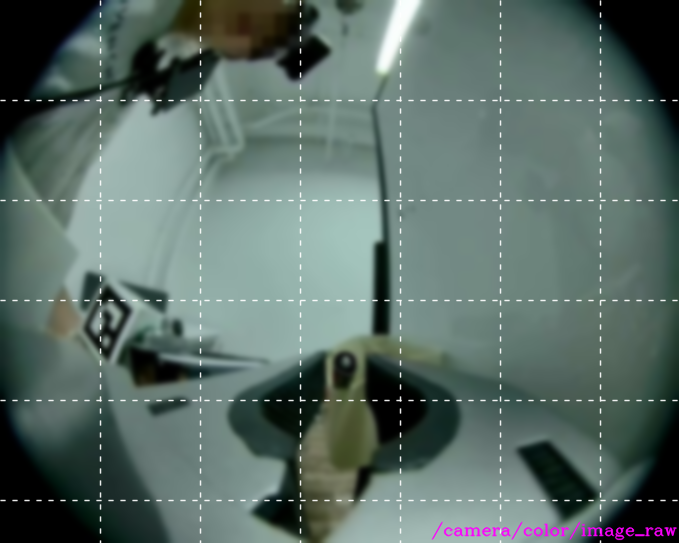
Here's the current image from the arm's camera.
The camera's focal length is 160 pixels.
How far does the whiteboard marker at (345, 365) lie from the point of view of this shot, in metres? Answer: Roughly 0.10 meters
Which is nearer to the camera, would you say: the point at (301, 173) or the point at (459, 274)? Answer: The point at (459, 274)
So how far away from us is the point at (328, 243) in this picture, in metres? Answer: Roughly 1.69 meters
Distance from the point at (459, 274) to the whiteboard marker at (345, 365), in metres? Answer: Roughly 0.14 meters
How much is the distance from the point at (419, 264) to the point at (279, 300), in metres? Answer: Roughly 1.53 meters
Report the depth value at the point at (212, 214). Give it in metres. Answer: Roughly 1.56 meters
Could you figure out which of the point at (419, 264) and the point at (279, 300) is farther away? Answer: The point at (279, 300)
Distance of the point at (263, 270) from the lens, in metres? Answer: Roughly 1.54 meters
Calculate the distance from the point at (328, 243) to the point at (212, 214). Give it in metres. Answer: Roughly 1.45 meters
